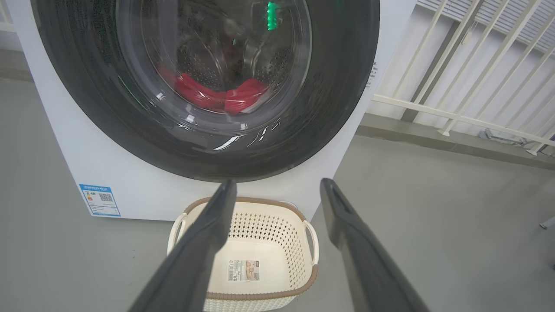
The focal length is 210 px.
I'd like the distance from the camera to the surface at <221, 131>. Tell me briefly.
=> The camera is 43.4 cm from the surface at <221, 131>.
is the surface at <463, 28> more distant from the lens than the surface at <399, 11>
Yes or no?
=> Yes.
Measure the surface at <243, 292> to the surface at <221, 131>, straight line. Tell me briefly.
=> approx 37.3 cm
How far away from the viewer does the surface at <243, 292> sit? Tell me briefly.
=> About 49.1 cm.
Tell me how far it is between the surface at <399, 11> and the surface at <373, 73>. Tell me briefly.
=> I'd say 9.3 cm.
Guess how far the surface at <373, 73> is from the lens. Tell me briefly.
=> The surface at <373, 73> sits about 36.8 cm away.
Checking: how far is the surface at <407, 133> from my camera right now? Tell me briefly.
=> Close to 142.7 cm.
